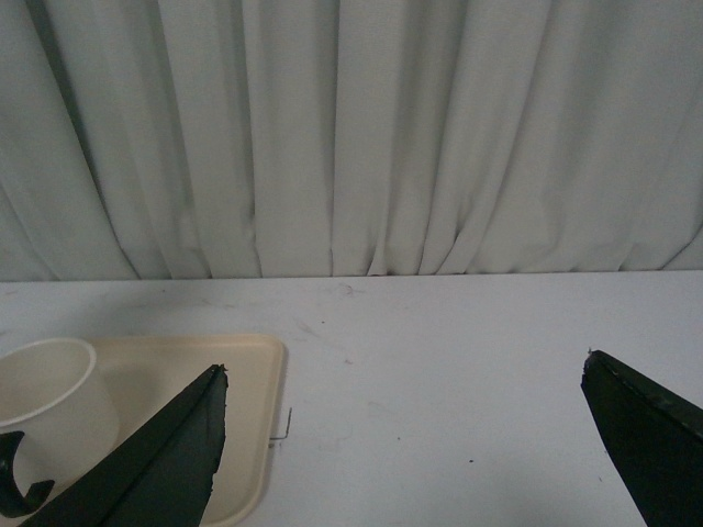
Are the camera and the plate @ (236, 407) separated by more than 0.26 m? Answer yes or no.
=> Yes
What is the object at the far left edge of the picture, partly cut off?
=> It is a white cup with a dark handle.
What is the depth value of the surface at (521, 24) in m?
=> Approx. 0.43 m
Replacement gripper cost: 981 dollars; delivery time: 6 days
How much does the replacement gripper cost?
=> The replacement gripper costs 981 dollars.
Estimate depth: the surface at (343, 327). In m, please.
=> Approx. 0.53 m
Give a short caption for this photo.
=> Gripper view of a tabletop
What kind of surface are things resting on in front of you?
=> A white tabletop
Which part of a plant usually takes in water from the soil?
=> The roots
